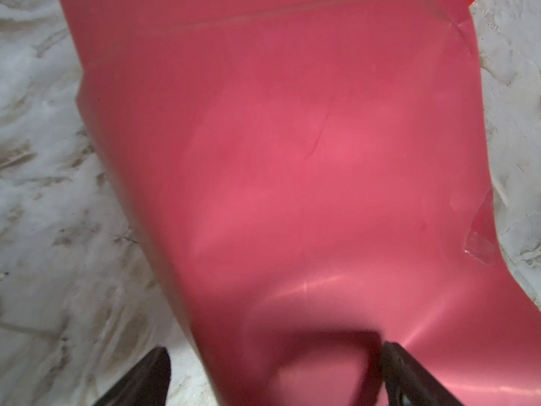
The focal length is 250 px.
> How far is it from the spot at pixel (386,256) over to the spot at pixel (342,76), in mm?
Roughly 65 mm.
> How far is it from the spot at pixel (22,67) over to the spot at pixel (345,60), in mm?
Roughly 153 mm.
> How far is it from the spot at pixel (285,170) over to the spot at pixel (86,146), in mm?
Roughly 114 mm.
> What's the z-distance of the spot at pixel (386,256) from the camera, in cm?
Roughly 9.1 cm.
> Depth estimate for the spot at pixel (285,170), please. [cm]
Roughly 8.1 cm.
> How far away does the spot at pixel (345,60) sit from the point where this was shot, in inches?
Roughly 3.8 in.
